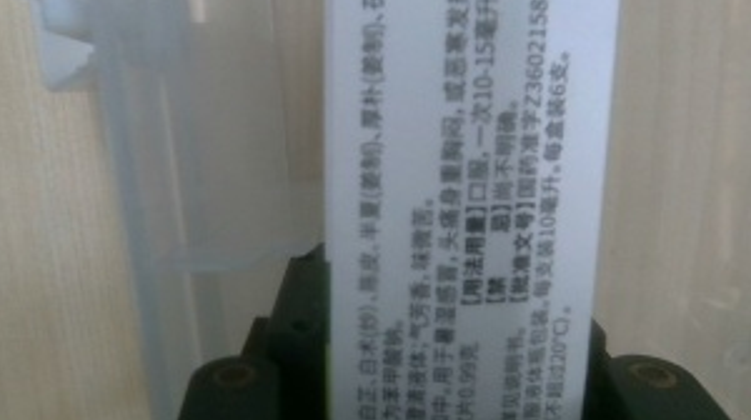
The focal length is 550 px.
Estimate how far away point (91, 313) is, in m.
0.186
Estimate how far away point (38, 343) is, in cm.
18.9
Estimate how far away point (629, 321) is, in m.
0.189
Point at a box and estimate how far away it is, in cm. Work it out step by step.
Location: (474, 188)
Opposite edges: (326, 250), (594, 250)
Span in the image = 594 - 326 = 268 px
Actual span ≈ 3.1 cm
Distance = focal length * actual span / span in the image = 550 * 3.1 / 268 = 6.4 cm
